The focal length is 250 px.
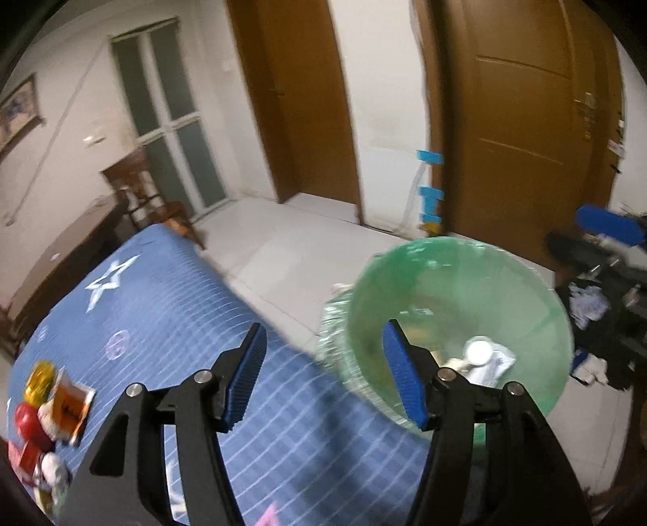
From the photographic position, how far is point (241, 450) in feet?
0.437

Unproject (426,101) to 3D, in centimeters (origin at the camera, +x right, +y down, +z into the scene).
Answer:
(45.7, -75.1, 87.3)

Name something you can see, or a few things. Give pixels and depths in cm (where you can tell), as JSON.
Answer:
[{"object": "round cap", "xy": [487, 356], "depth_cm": 26.3}, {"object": "white star", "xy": [108, 281]}, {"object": "green bag", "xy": [457, 283], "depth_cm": 31.0}]

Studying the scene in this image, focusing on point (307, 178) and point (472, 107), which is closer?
point (472, 107)

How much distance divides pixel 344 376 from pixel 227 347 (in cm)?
10.6

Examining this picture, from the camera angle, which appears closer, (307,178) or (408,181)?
(408,181)

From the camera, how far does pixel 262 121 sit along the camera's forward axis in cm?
168.7

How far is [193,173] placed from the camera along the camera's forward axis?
2.057 m

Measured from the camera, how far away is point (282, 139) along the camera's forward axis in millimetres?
1878

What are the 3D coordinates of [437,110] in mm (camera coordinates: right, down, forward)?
(501, -705, 866)

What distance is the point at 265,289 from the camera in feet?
4.546

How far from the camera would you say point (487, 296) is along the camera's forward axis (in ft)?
0.942

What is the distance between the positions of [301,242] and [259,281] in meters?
0.409

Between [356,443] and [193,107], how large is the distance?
8.557 feet

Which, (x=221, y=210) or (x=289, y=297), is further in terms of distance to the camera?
(x=221, y=210)

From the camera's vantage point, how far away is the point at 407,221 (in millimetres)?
1404

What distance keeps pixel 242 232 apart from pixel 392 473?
1989 millimetres

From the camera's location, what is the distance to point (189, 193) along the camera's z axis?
82.82 inches
